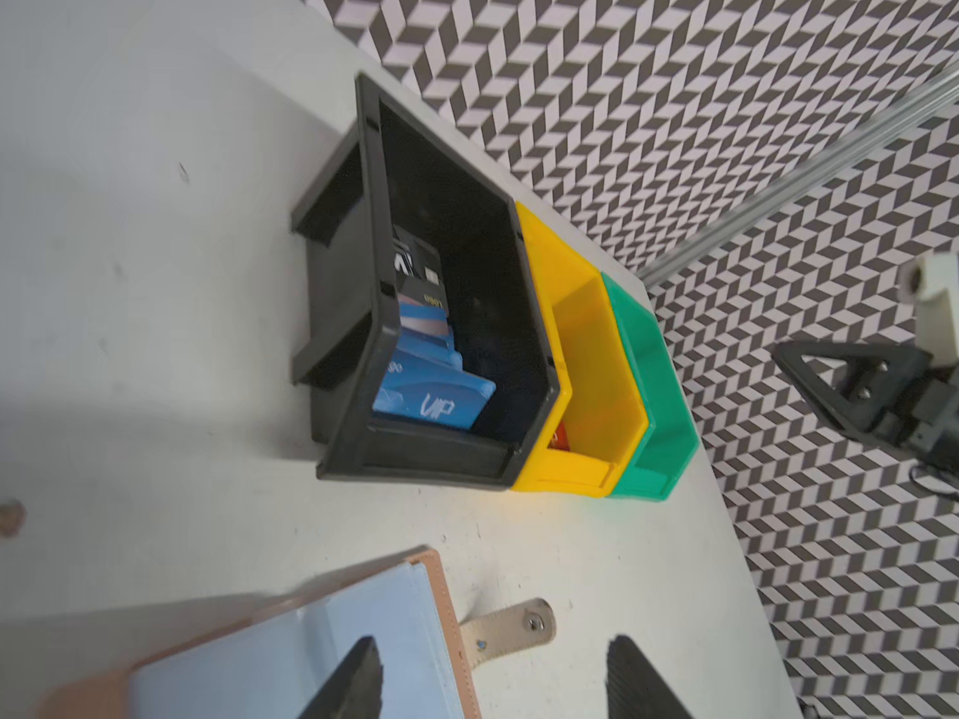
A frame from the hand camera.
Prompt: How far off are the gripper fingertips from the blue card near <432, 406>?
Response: ~149 millimetres

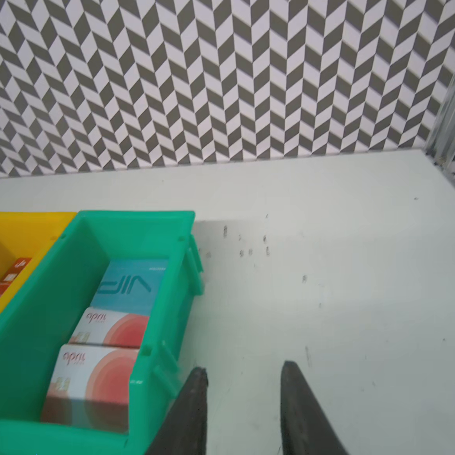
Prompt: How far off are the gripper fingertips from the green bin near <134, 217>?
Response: ~182 millimetres

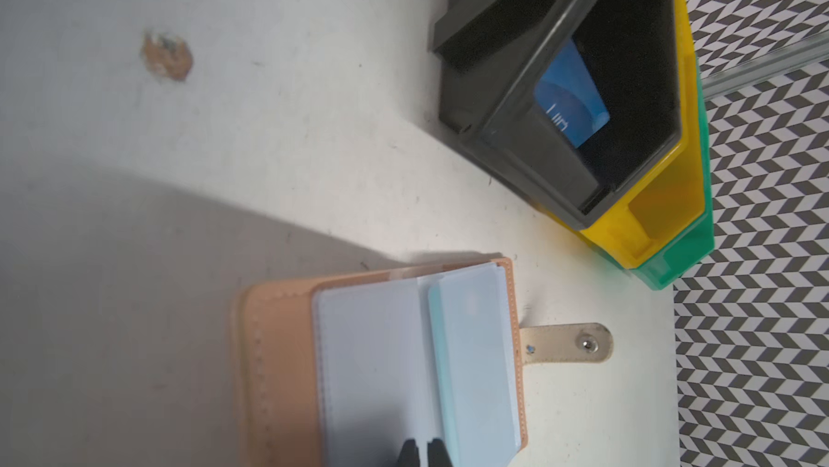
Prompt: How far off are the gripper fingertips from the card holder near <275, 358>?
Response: ~48 millimetres

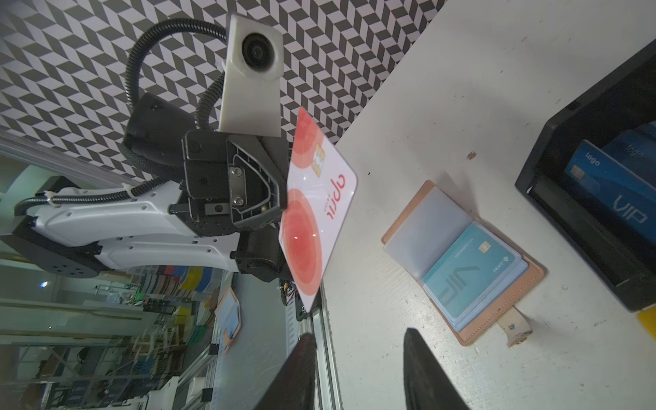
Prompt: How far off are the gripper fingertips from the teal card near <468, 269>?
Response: ~206 millimetres

